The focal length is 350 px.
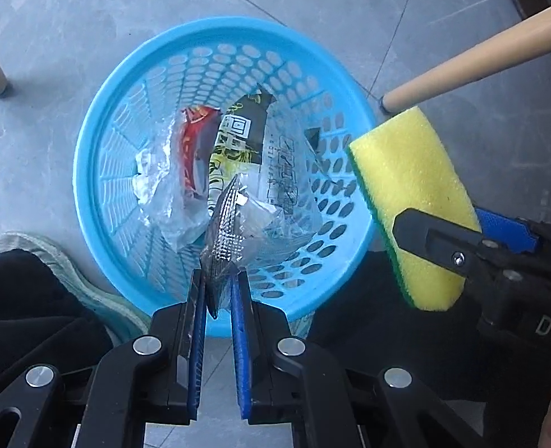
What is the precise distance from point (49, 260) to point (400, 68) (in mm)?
725

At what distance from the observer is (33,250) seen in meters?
0.416

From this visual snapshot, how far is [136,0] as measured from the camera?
1.398 feet

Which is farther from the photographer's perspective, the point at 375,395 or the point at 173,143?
the point at 173,143

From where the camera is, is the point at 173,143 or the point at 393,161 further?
the point at 173,143

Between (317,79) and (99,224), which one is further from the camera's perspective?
(317,79)

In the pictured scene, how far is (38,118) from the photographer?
1.310 ft

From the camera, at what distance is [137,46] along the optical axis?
17.31 inches

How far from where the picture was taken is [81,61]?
0.411 meters

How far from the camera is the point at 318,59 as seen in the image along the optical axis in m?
0.283

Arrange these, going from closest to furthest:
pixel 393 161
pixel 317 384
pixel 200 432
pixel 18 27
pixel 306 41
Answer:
pixel 317 384 → pixel 393 161 → pixel 306 41 → pixel 18 27 → pixel 200 432

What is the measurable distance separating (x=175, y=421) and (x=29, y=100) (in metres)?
0.519

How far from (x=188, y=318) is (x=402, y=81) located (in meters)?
0.679

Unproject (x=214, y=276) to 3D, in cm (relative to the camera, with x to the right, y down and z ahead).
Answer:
(-2.1, 1.9, 12.0)

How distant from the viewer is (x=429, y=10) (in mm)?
644

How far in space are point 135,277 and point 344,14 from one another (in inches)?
23.25

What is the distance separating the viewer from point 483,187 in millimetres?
770

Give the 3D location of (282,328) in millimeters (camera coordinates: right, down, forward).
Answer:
(3, 29, 95)

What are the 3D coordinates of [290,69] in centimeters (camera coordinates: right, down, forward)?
(1.9, -14.9, 31.3)

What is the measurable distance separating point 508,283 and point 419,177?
3.14 inches

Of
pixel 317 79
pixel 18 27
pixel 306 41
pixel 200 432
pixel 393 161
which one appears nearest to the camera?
pixel 393 161

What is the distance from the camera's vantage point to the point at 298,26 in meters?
0.531

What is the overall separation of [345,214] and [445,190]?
19.6cm
